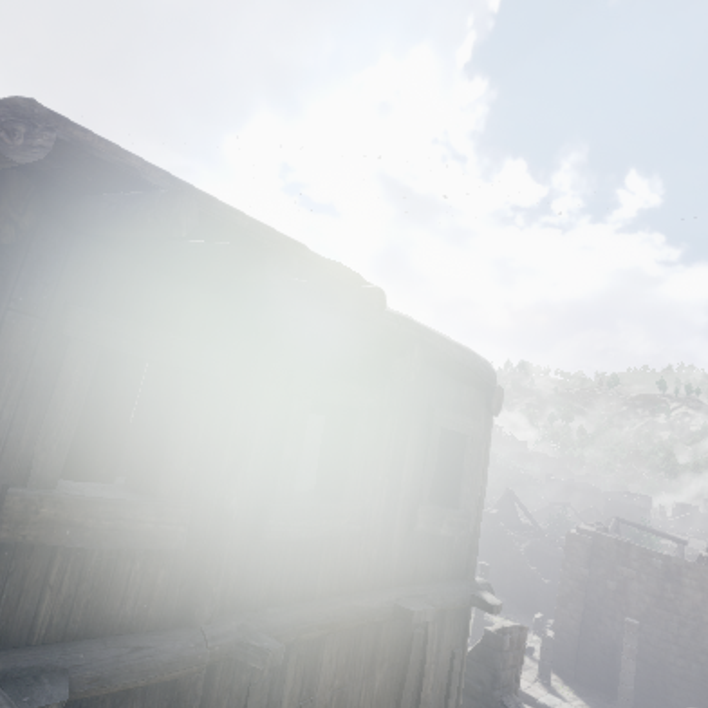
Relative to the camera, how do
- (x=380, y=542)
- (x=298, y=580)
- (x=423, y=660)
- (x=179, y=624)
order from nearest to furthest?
(x=179, y=624) → (x=298, y=580) → (x=380, y=542) → (x=423, y=660)

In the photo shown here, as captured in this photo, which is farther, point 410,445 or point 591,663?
point 591,663

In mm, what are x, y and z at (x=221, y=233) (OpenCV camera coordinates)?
(-774, -707, 3267)

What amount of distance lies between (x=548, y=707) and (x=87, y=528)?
26864 mm

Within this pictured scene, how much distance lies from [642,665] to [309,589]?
96.8ft

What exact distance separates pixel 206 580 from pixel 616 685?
102ft

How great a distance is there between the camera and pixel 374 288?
12.2 ft

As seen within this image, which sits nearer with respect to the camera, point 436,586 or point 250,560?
point 250,560

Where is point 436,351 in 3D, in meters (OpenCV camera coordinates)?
(0.96, -0.07, 6.95)

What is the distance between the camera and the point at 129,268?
12.9 ft

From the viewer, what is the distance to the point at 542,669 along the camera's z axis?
28.7 meters

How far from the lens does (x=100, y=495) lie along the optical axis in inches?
151

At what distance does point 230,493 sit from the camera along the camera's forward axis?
15.4 ft

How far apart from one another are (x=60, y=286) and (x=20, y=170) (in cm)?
74

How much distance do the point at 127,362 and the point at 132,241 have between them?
2.65 metres

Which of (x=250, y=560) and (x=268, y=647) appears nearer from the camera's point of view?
(x=268, y=647)

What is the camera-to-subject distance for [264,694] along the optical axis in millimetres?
5097

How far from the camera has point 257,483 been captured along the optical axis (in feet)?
16.4

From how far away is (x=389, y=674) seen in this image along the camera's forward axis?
6.66 metres

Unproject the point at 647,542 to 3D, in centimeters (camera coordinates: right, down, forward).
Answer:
(3248, 2045, 6846)

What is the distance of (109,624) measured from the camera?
4039mm

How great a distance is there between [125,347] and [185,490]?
4.02ft

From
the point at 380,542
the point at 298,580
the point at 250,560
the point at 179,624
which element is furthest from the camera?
the point at 380,542
